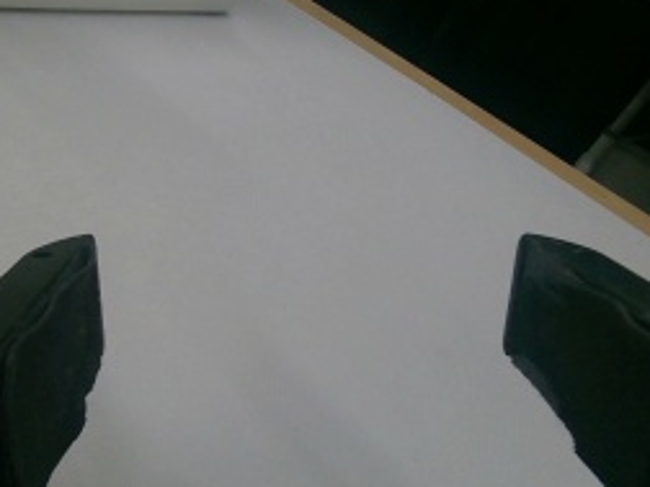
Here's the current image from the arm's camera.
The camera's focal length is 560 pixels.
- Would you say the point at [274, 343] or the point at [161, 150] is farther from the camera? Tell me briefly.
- The point at [161, 150], it's more distant.
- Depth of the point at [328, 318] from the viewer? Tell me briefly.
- The point at [328, 318] sits about 22.7 centimeters away.
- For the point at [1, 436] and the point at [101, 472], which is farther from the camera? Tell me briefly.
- The farther one is the point at [101, 472].
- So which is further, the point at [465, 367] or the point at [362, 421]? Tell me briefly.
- It would be the point at [465, 367].
